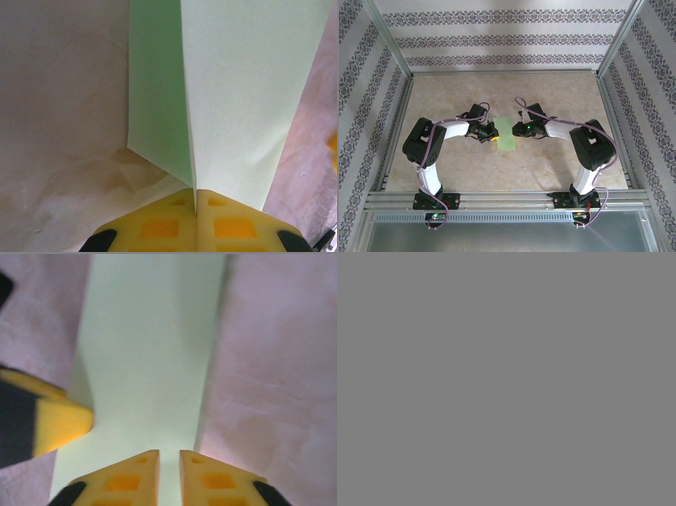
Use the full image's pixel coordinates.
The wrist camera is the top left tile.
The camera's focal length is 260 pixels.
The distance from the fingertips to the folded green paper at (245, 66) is 2 in.
